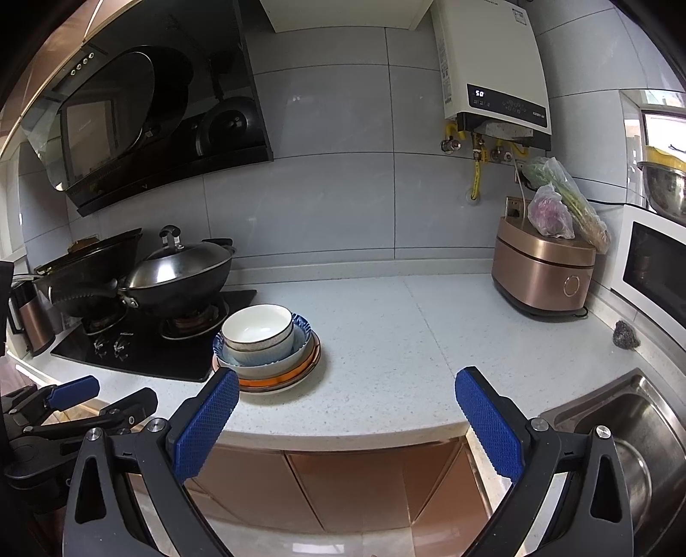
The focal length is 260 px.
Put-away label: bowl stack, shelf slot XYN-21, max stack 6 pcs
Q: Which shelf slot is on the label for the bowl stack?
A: XYN-21
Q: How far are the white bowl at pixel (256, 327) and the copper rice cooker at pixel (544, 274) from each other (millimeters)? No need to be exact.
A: About 632 mm.
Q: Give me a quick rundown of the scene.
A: It's a kitchen with a light countertop, a black gas hob with two pans under a range hood, and a stack of dishes near the hob. On the right are a rice cooker with bagged vegetables on its lid, a white microwave and a steel sink, with a water heater on the grey tiled wall. Black gripper jaws with padded inner faces are in the foreground.
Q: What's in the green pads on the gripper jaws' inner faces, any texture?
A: The pads are blue, with a textured surface.
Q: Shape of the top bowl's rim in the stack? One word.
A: Round
